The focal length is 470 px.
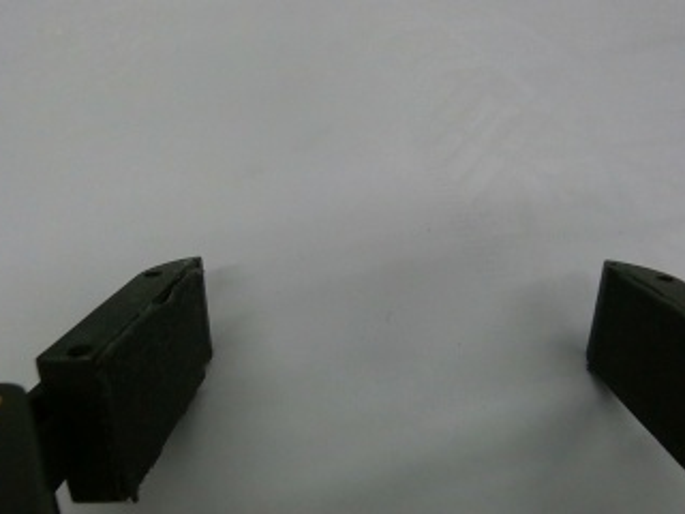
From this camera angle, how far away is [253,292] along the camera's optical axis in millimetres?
115

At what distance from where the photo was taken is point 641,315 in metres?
0.074

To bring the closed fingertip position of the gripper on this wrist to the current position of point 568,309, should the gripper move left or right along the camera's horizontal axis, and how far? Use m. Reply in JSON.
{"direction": "right", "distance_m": 0.042}

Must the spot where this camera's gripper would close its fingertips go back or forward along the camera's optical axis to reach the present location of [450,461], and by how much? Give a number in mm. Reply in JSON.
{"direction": "back", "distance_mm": 17}

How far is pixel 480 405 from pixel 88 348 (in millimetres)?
77

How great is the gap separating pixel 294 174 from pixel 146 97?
0.057 m

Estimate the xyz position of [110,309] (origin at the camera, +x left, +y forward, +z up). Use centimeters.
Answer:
(3.6, 7.3, -0.8)

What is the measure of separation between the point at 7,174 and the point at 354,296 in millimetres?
107

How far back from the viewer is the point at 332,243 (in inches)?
4.74

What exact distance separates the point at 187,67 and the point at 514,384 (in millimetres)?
137

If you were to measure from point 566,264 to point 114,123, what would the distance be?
13.5cm

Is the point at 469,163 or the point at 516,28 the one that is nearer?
the point at 469,163

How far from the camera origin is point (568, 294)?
112 mm

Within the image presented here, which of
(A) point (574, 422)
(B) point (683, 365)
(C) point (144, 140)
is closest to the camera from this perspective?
(B) point (683, 365)

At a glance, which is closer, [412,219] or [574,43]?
[412,219]

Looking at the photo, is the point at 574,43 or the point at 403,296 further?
the point at 574,43

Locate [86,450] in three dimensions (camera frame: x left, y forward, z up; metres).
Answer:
(0.034, 0.062, -0.026)

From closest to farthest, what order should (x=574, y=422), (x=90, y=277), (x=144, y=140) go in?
(x=574, y=422) < (x=90, y=277) < (x=144, y=140)

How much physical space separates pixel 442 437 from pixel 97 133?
0.422 ft

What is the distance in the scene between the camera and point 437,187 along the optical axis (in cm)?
12.7

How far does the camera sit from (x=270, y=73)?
150mm

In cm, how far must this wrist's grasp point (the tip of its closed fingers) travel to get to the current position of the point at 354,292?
0.9

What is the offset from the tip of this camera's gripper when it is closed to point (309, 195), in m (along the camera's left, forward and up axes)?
(0.021, 0.014, 0.024)

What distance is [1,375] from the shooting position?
0.108 metres

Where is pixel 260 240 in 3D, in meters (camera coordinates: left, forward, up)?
(0.021, 0.122, 0.004)

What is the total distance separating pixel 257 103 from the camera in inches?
5.68

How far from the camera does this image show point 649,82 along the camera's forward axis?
143mm
